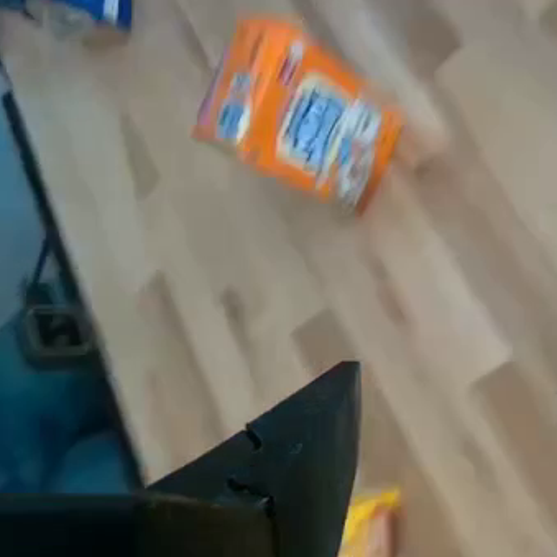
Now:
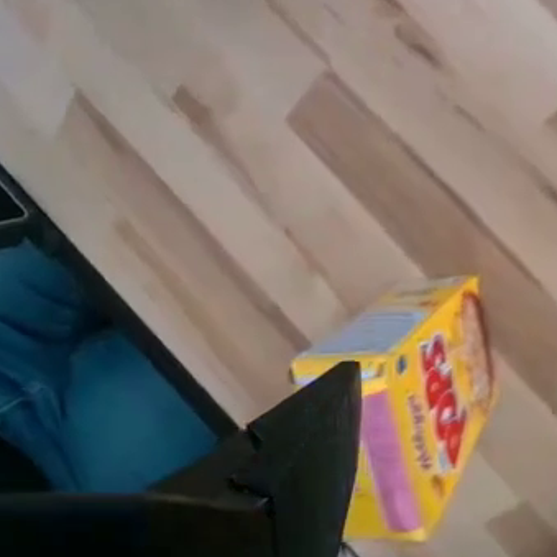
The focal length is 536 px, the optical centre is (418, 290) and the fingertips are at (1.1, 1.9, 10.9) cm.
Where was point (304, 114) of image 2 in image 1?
[304, 332]
